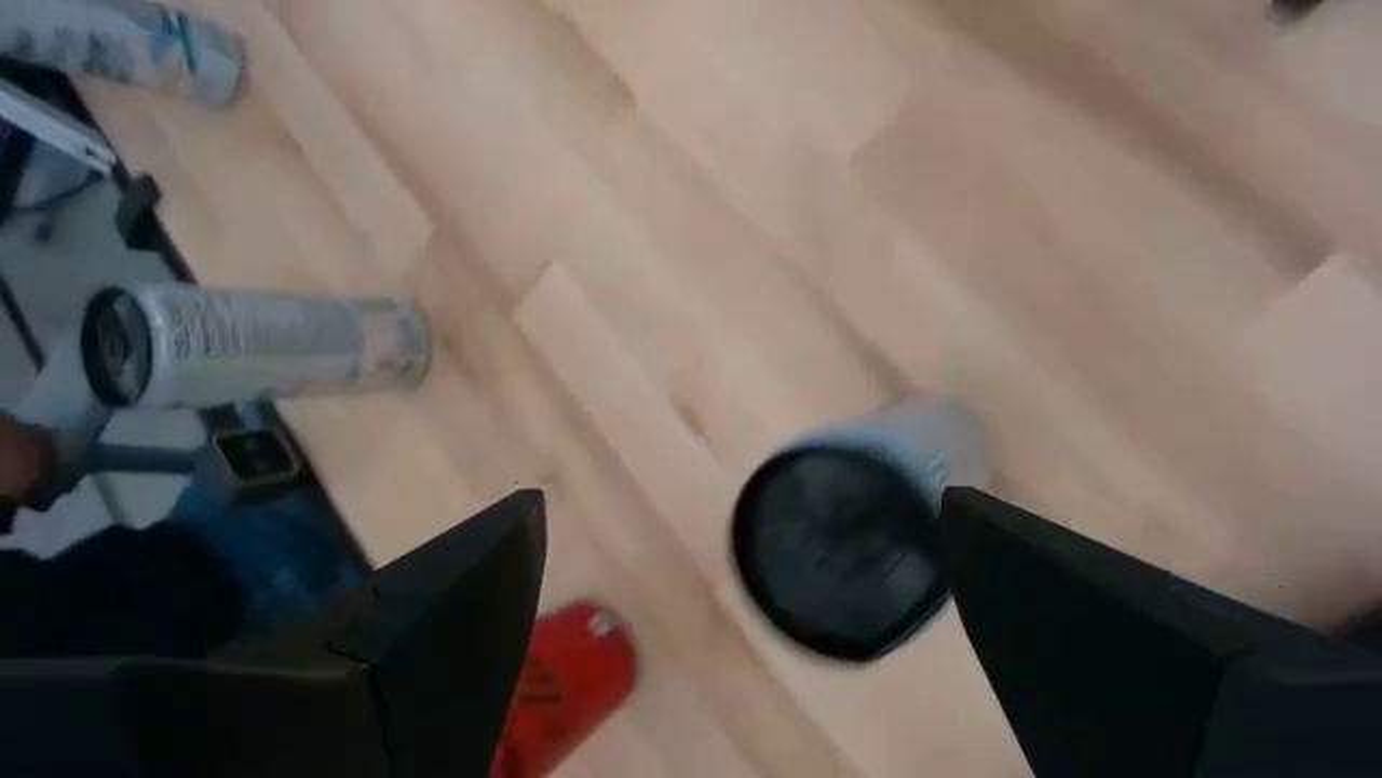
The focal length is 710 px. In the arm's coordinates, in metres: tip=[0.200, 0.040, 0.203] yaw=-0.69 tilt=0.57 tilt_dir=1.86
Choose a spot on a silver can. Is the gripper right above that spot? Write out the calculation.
Silver can: pixel (849, 539)
Where the gripper would land: (864, 454)
Gap right in the picture ≈ -0.003 m
Gap up in the picture ≈ -0.022 m
Picture right, in the arm's axes = (cos(yaw), sin(yaw)) = (cos(-0.69), sin(-0.69)) = (0.771, -0.637)
Picture up, in the arm's axes = (-sin(yaw), cos(yaw)) = (0.637, 0.771)
Move = gap right × picture right + gap up × picture up = -0.003 × (0.771, -0.637) + (-0.022) × (0.637, 0.771) = (-0.016, -0.015) m
New position = tip + move = (0.200, 0.040) + (-0.016, -0.015) = (0.184, 0.025) m
Length of the move = √((-0.016)² + (-0.015)²) = 0.022 m
Lined up (within 0.02 m)? 0.022 ≥ 0.02, so no
